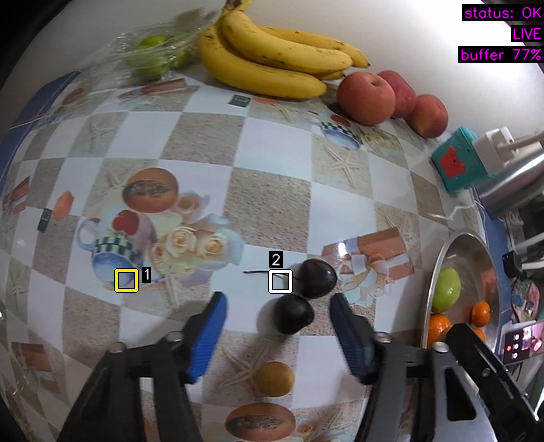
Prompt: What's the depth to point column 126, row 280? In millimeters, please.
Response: 123

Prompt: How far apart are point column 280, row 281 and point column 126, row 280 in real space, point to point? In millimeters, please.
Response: 115

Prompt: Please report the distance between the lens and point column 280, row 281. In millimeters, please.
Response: 145

